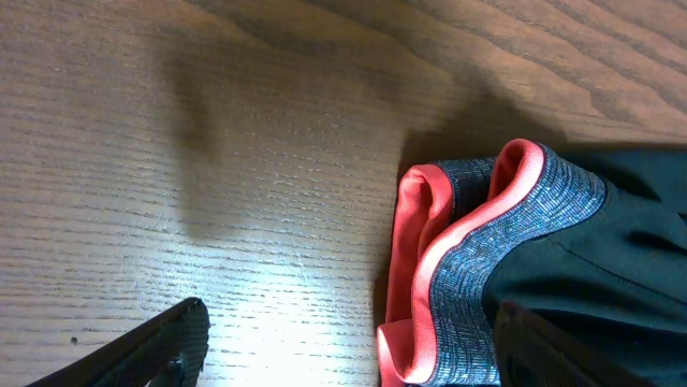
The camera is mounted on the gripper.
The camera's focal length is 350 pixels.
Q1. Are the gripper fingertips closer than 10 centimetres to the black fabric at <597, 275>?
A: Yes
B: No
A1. B: No

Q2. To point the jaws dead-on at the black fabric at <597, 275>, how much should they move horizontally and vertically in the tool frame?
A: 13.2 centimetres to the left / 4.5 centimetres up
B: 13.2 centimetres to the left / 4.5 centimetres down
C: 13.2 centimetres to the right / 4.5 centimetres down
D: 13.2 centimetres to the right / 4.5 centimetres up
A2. C: 13.2 centimetres to the right / 4.5 centimetres down

